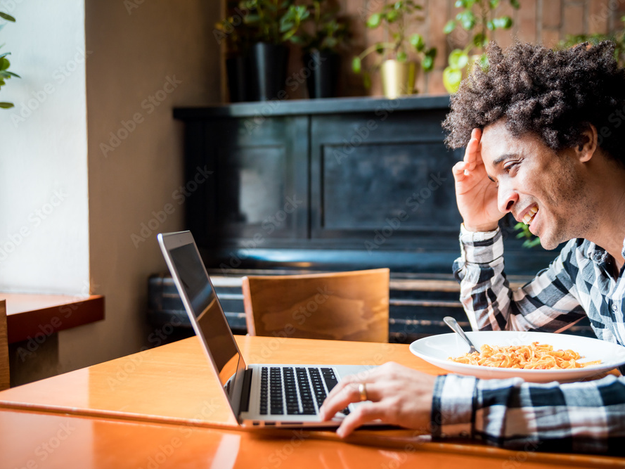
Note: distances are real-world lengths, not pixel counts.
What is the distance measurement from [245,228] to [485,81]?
1.63m

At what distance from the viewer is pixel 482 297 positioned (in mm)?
1436

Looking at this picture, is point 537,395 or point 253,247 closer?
point 537,395

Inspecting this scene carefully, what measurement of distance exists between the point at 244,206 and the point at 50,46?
1025 millimetres

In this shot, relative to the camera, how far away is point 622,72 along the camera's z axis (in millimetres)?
1143

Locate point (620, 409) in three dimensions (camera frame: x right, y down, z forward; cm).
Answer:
(37, 21, 66)

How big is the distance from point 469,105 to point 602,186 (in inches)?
13.0

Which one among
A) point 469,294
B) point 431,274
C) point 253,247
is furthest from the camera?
point 253,247

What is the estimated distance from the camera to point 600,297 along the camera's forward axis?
120 cm

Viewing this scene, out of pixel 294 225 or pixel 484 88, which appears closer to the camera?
pixel 484 88

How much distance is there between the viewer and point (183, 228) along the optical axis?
2744mm

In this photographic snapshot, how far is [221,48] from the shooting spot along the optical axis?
3.04 meters

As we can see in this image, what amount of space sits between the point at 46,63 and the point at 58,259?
0.75 meters

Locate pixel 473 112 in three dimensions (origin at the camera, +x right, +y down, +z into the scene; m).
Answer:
(0.36, -0.27, 1.23)

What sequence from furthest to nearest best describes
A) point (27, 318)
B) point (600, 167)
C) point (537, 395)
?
point (27, 318) → point (600, 167) → point (537, 395)

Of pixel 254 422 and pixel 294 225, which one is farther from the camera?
pixel 294 225

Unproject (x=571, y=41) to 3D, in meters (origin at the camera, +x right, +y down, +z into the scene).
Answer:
(1.12, -0.84, 2.38)

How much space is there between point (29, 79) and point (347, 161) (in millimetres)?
1318

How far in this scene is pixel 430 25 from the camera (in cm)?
279

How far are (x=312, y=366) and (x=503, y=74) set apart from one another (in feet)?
2.41

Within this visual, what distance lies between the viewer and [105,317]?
225 centimetres

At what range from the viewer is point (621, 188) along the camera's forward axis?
1102 millimetres

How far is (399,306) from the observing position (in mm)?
2129
